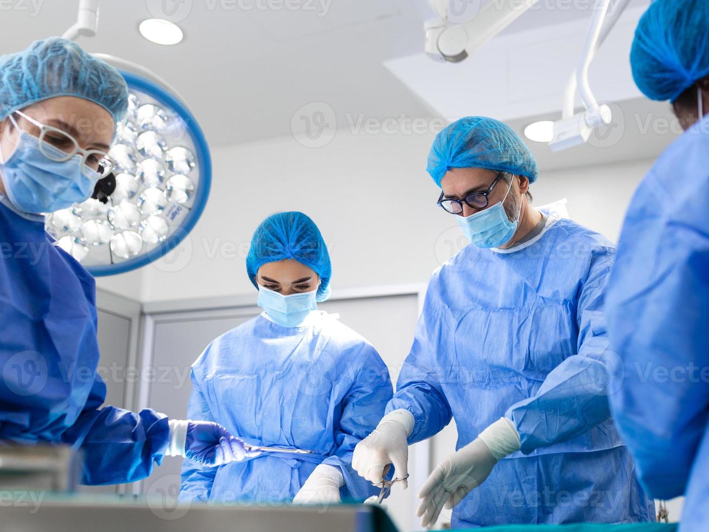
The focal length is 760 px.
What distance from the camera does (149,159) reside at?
1.79 metres

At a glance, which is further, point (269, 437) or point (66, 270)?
point (269, 437)

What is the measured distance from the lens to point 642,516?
1618 millimetres

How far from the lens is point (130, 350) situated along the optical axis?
420 centimetres

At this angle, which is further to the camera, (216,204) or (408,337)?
(216,204)

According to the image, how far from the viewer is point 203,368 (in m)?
2.31

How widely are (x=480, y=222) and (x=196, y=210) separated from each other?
0.69 meters

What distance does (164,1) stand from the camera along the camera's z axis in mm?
3110

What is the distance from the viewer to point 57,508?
0.65m

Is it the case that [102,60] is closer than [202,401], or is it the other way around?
[102,60]

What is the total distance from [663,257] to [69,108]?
1.18 meters

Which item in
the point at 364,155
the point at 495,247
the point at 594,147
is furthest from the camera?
the point at 364,155

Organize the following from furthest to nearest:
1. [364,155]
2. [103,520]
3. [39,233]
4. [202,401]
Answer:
[364,155]
[202,401]
[39,233]
[103,520]

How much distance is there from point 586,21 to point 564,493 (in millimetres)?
2173

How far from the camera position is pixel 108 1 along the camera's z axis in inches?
121

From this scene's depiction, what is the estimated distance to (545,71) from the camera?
10.3ft

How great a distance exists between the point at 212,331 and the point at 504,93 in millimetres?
1981

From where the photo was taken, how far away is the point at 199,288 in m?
4.20

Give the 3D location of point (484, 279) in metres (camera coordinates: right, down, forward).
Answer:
(0.32, 0.03, 1.89)

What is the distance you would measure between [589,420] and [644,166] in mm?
2326

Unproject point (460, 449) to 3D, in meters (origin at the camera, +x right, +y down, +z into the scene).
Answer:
(0.22, 0.37, 1.55)

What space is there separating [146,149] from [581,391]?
1.11 meters

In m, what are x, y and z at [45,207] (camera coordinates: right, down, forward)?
(-0.62, -0.12, 1.50)
